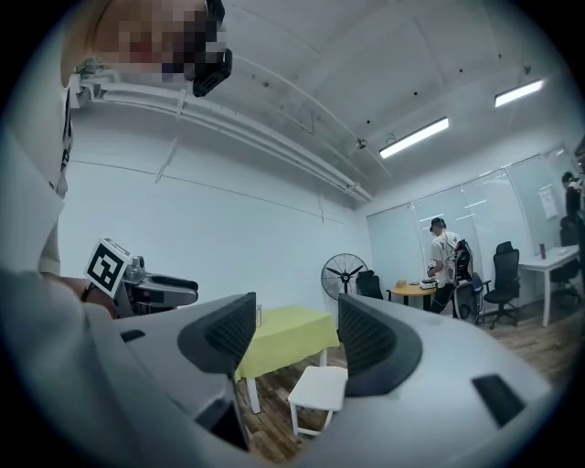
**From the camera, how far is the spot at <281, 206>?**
Approximately 213.8 centimeters

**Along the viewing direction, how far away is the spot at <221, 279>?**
Approximately 133.8 centimeters

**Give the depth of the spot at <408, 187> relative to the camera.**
Approximately 252.1 centimeters

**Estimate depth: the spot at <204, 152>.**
Approximately 155.3 centimeters

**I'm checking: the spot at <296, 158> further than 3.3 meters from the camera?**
No

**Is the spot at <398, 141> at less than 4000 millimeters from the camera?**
Yes

